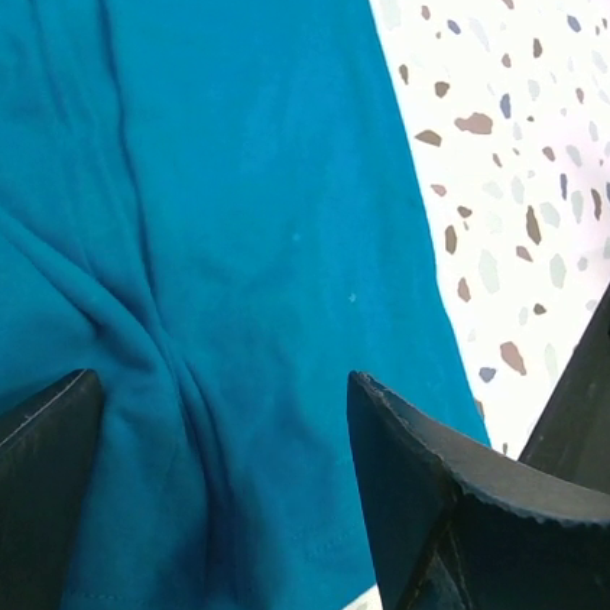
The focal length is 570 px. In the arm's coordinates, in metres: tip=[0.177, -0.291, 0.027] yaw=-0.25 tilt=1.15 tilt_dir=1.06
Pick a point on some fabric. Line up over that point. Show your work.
Fabric: at (142, 142)
Going straight down, the gripper lands at: (191, 389)
Offset right in the image ≈ -0.019 m
Offset up in the image ≈ 0.074 m
Image right, in the arm's axes = (cos(yaw), sin(yaw)) = (cos(-0.25), sin(-0.25)) = (0.969, -0.247)
Image up, in the arm's axes = (-sin(yaw), cos(yaw)) = (0.247, 0.969)
Move = offset right · image right + offset up · image up = -0.019 · (0.969, -0.247) + 0.074 · (0.247, 0.969) = (0.000, 0.076) m
New position = tip + move = (0.177, -0.291) + (0.000, 0.076) = (0.177, -0.215) m
Length of the move = √(0.000² + 0.076²) = 0.076 m
Lined up before the move (within 0.02 m)? 0.076 ≥ 0.02, so no
